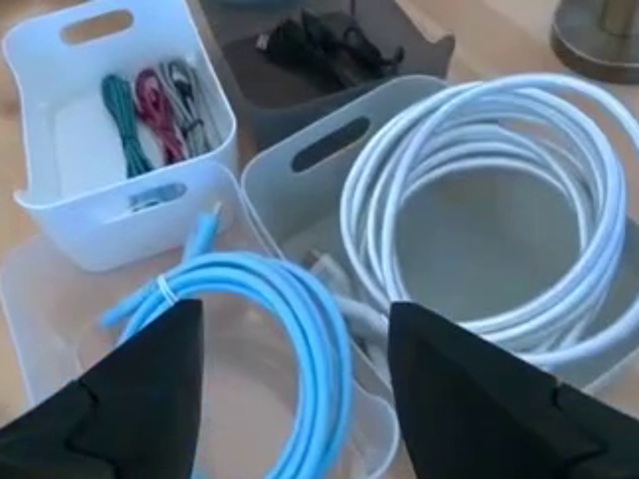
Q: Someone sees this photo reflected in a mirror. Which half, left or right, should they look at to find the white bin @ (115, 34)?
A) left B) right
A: B
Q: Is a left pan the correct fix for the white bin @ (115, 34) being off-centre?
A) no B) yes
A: B
